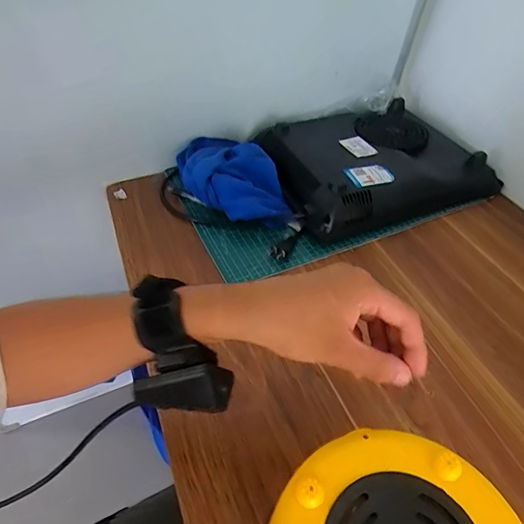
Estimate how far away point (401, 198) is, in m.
0.658
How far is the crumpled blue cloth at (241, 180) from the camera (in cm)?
64.9
